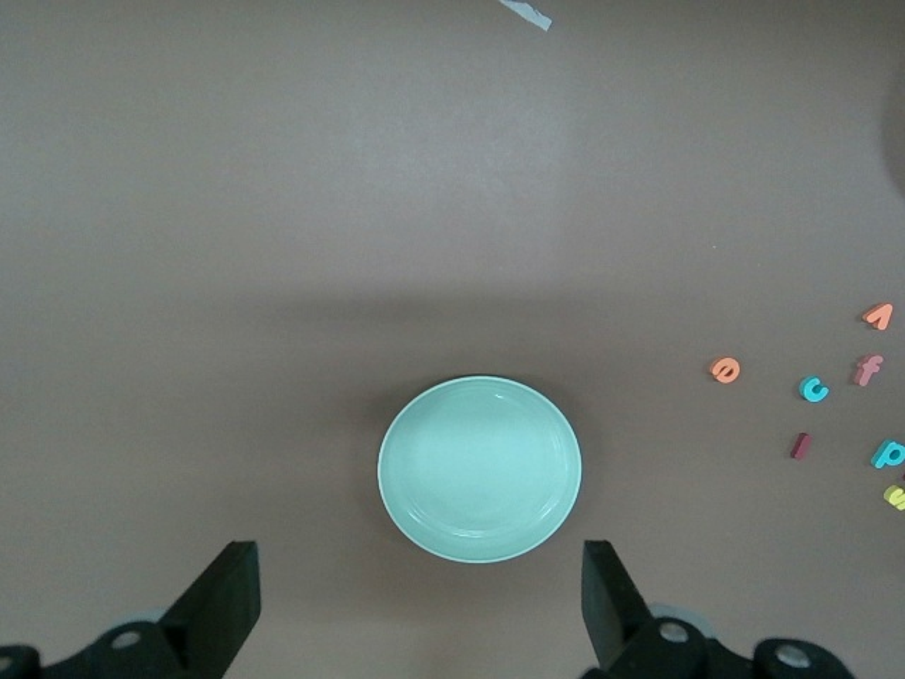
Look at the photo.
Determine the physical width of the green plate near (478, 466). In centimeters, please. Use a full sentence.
The green plate near (478, 466) measures 19.7 cm across.

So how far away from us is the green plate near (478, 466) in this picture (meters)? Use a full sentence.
The depth of the green plate near (478, 466) is 0.551 m.

